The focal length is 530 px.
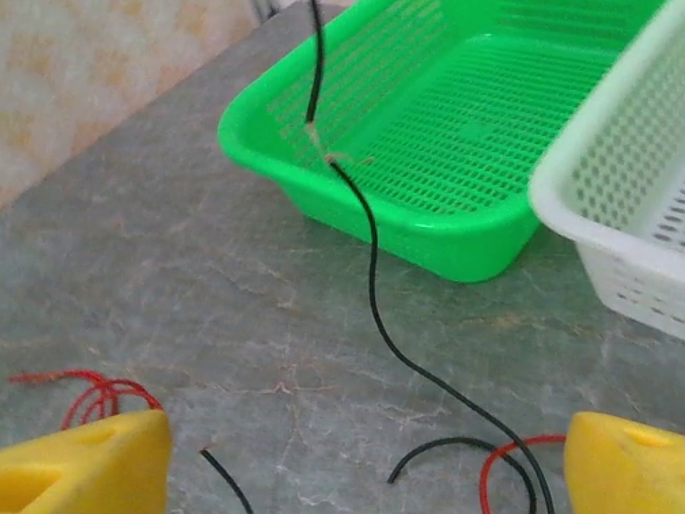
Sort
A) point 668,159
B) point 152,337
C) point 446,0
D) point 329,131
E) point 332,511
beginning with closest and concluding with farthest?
1. point 332,511
2. point 668,159
3. point 152,337
4. point 329,131
5. point 446,0

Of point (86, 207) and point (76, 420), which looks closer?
point (76, 420)

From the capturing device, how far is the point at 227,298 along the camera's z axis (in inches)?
16.47

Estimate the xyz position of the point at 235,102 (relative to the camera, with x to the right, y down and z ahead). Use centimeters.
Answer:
(-8.4, -12.2, 41.8)

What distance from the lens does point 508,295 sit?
0.351m

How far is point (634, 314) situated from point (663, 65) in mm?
166

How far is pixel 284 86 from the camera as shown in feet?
1.432

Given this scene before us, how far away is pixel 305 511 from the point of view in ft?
0.977

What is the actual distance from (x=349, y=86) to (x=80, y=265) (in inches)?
11.64

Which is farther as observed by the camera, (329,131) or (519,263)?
(329,131)

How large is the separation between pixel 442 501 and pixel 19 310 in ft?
1.295

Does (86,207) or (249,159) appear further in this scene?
(86,207)

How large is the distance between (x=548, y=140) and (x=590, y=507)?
1.296ft

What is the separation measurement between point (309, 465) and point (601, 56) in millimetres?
447

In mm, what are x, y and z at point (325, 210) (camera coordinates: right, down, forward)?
(-12, -34, 384)

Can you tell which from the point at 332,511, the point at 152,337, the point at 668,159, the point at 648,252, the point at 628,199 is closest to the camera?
the point at 648,252

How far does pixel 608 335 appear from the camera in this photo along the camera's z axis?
31.4 centimetres

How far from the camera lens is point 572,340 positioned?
0.318 meters

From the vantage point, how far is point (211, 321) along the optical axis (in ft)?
1.339

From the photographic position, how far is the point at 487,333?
338mm

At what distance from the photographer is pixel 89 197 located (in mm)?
568

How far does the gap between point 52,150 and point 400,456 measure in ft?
2.024

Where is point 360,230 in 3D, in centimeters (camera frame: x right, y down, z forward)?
(1.3, -1.9, 37.9)
